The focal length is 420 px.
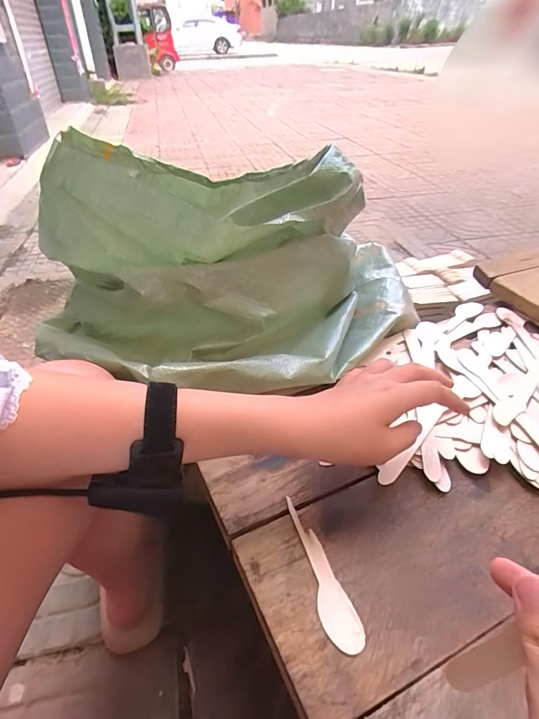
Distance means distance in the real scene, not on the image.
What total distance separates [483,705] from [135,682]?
1.723 feet

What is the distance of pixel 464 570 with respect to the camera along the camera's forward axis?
321 mm

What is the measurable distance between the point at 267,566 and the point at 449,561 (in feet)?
0.453

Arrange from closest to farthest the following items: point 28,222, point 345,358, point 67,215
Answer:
1. point 67,215
2. point 345,358
3. point 28,222

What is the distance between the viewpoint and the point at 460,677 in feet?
0.719

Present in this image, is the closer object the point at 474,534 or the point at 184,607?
the point at 474,534

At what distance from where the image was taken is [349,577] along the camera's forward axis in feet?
1.030

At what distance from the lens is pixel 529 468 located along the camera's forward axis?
38.2 cm

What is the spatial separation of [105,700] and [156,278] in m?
0.586

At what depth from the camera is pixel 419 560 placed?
0.327 metres

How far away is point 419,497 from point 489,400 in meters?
0.144

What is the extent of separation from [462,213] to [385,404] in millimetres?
2107

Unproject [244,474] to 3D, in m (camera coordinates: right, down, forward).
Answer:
(-0.024, 0.106, 0.392)

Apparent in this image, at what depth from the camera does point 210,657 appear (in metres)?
0.624

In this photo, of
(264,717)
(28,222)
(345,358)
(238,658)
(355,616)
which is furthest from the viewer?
(28,222)

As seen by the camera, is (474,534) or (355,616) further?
(474,534)

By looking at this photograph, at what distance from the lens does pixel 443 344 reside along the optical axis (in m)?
0.535

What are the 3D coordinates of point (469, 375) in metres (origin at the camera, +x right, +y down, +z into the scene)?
(0.223, 0.017, 0.478)

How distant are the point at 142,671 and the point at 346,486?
0.474 meters

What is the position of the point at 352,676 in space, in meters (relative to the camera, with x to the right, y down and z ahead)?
(0.051, 0.196, 0.265)

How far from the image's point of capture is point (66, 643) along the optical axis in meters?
0.633

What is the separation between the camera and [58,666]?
0.612 metres

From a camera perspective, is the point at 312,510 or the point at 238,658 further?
the point at 238,658
